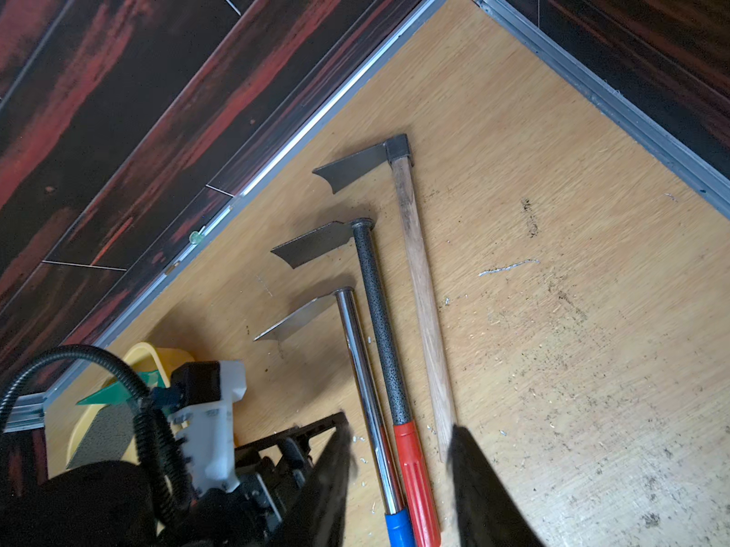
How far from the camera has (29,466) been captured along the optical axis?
718 millimetres

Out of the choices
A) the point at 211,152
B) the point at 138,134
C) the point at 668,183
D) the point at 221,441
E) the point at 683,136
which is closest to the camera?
the point at 221,441

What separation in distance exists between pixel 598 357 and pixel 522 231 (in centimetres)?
13.9

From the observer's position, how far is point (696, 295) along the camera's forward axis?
25.0cm

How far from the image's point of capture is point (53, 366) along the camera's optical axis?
0.704m

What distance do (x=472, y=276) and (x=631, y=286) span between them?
150 mm

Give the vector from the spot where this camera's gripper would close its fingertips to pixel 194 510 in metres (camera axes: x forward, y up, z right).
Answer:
(0.118, -0.095, -0.121)

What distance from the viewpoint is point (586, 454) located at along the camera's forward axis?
0.269 meters

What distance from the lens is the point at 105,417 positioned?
54.1cm

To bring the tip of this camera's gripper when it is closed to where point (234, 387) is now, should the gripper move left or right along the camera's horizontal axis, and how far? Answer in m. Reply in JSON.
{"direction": "left", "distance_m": 0.115}

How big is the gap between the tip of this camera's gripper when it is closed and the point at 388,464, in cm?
28.6

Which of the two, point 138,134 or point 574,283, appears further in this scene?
point 138,134

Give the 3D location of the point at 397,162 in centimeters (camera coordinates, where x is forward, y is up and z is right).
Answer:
(38.6, 13.1, 4.3)

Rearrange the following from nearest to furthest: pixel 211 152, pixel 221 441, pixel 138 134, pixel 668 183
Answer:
pixel 221 441 < pixel 668 183 < pixel 138 134 < pixel 211 152

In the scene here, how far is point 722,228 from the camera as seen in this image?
248 mm

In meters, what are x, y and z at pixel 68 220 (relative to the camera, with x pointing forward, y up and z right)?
(0.473, 0.070, -0.417)

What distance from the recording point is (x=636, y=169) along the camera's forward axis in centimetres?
28.6

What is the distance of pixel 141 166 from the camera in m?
0.461

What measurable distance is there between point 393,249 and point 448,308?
10.2 centimetres

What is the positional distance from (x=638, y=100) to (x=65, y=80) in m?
0.630

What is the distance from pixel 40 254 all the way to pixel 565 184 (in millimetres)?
715

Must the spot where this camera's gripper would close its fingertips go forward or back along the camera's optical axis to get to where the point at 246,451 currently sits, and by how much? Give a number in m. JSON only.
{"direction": "forward", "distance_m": 0.153}

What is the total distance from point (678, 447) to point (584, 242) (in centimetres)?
18.5

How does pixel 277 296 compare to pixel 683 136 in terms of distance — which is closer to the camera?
pixel 683 136

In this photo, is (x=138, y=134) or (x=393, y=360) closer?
(x=393, y=360)

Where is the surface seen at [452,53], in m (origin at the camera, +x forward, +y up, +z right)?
(0.409, 0.282, 0.121)

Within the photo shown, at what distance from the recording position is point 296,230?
484 millimetres
